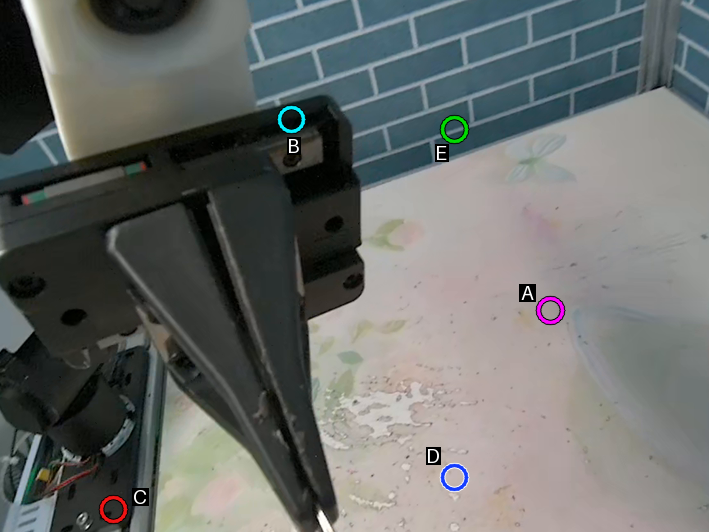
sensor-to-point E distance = 0.79 m
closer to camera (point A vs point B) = Point B
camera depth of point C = 0.50 m
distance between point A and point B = 0.44 m
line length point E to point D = 0.50 m
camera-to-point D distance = 0.44 m
